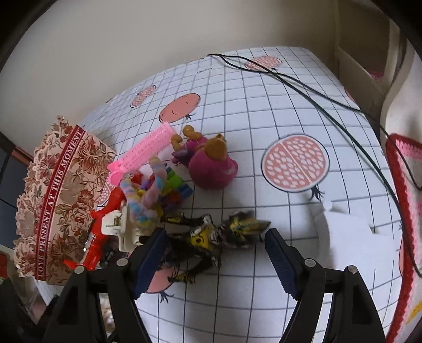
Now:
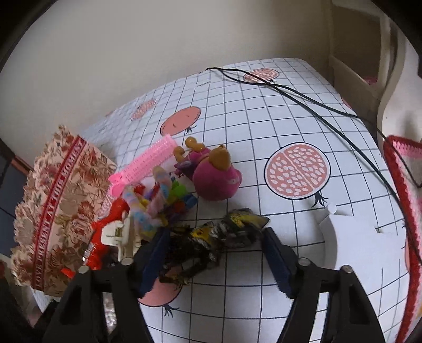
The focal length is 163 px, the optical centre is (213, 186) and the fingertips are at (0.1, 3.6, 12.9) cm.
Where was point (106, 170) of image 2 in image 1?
[106, 158]
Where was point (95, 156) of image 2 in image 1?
[94, 145]
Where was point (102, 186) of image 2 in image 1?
[101, 174]
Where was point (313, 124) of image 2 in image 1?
[314, 116]
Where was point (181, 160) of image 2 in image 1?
[179, 148]
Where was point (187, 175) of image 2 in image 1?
[184, 164]
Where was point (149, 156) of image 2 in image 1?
[147, 144]
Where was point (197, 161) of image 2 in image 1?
[194, 150]
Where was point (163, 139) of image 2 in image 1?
[161, 126]
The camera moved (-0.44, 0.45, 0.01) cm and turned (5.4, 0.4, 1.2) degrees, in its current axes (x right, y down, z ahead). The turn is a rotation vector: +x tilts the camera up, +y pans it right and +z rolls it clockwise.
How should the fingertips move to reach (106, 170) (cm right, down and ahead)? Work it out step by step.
Match in image 1: (106, 158)
Lens distortion: too large to triangulate
Depth by eye ≈ 21.3 cm
Right of the camera ≈ -16.7 cm
Down from the camera ≈ -2.4 cm
From the fingertips = (right, down, depth) - fingertips = (-16.7, -2.4, 21.3) - (0.1, 3.6, 12.9) = (-16.8, -6.0, 8.4) cm
Is that point where the fingertips would close? no
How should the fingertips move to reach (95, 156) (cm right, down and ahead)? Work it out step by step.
Match in image 1: (94, 145)
Lens distortion: too large to triangulate
Depth by eye ≈ 19.0 cm
Right of the camera ≈ -17.5 cm
Down from the camera ≈ -4.4 cm
From the fingertips = (right, down, depth) - fingertips = (-17.5, -4.4, 19.0) - (0.1, 3.6, 12.9) = (-17.6, -8.0, 6.1) cm
Is that point where the fingertips would close? no
